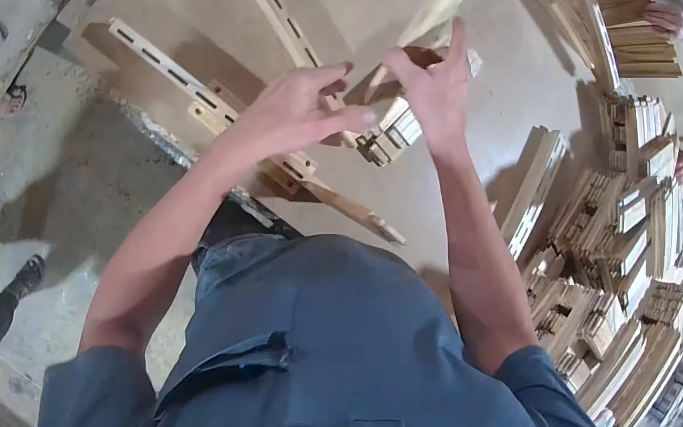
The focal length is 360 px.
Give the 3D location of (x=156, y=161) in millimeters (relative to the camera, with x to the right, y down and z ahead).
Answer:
(-671, -193, 1177)

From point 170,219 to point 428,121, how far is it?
0.904 feet

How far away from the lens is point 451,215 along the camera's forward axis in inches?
15.42

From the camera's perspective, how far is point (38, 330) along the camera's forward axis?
1.053 meters

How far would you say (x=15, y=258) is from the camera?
0.969 metres

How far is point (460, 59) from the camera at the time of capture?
35.1 centimetres

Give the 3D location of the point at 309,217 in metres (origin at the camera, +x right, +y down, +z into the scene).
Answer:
(-0.050, 0.005, 0.568)

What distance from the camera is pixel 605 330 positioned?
1.693 ft

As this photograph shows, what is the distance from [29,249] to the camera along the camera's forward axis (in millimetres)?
1006

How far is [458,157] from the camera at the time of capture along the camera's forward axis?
0.359m

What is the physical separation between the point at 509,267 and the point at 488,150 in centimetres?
34.7

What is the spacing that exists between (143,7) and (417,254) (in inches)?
24.33

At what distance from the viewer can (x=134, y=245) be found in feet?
0.956

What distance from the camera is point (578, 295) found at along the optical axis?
587mm

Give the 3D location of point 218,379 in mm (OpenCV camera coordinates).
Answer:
(-84, 115, 220)

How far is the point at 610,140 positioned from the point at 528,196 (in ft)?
1.277
